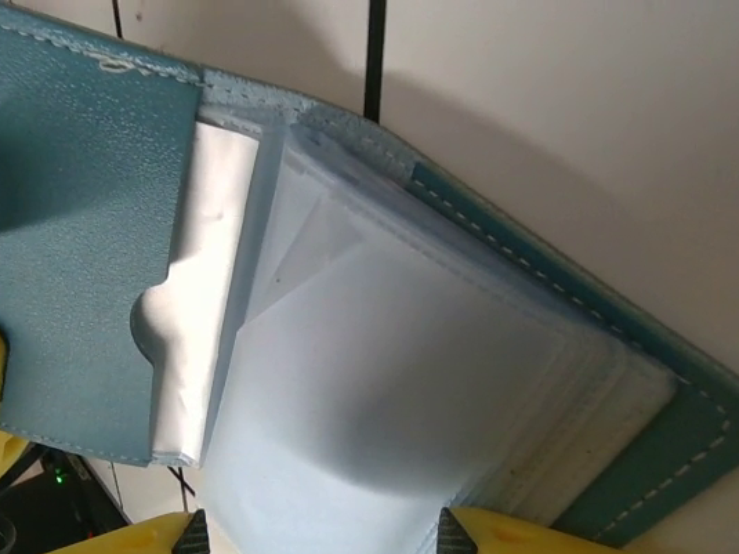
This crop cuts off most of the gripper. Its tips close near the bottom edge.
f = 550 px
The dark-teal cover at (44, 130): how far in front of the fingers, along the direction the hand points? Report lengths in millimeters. 37 millimeters.
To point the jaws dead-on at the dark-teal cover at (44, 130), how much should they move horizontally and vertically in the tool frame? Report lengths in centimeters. 5.1 centimeters to the left; 6.2 centimeters up.
